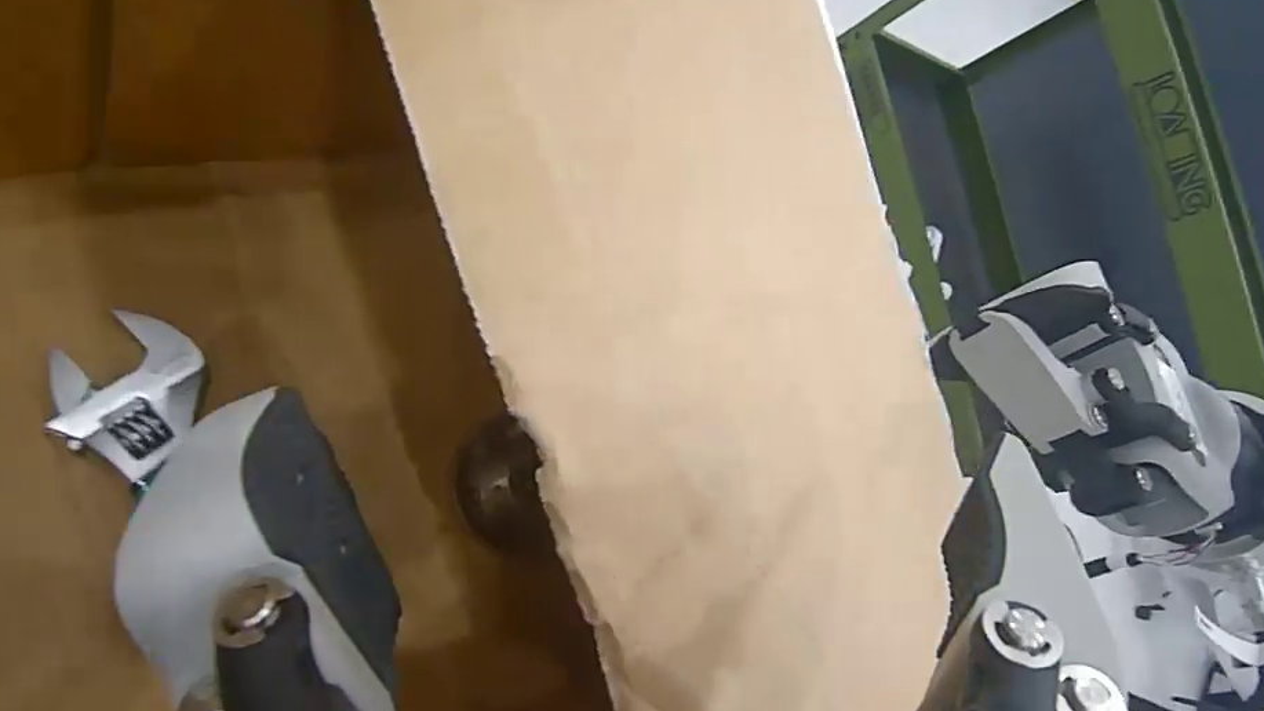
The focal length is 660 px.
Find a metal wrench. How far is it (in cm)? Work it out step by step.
Location: (128, 412)
Opposite edges: (80, 451), (167, 322)
Apparent span = √((167 − 80)² + (451 − 322)²) = 156 px
Physical span ≈ 4.4 cm
Depth = focal length × physical span / apparent span = 660 × 4.4 / 156 = 18.6 cm
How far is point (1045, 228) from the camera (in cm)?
109.3
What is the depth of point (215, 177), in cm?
20.8
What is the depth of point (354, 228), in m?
0.24
